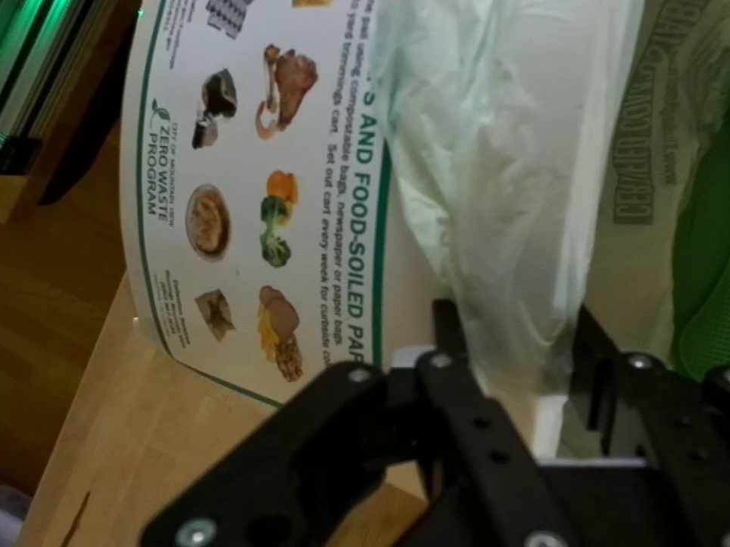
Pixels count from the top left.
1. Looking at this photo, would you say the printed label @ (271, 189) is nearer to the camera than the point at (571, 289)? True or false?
false
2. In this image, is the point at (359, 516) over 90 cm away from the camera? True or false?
false
